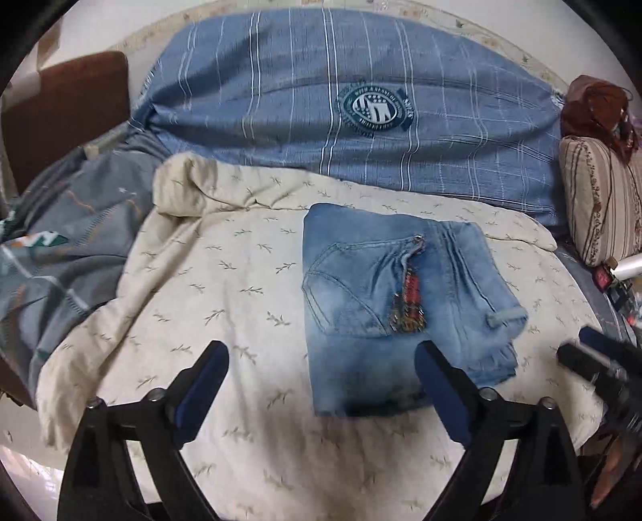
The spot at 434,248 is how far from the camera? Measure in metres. Roughly 0.230m
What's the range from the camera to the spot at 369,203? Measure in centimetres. Roughly 39.7cm
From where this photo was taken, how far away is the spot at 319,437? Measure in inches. Roughly 6.5in
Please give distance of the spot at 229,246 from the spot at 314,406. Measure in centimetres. Roughly 23.5cm
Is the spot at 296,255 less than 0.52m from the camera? Yes
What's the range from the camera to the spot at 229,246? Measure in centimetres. Roughly 31.8cm
